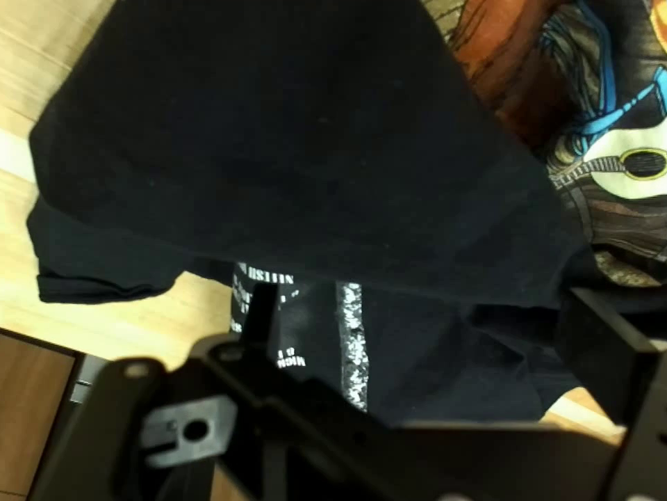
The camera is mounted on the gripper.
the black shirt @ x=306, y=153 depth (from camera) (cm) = 16.7
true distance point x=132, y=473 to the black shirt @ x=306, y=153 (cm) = 11.2
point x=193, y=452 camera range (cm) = 11.0
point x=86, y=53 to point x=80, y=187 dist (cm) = 4.5
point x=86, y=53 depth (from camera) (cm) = 16.3
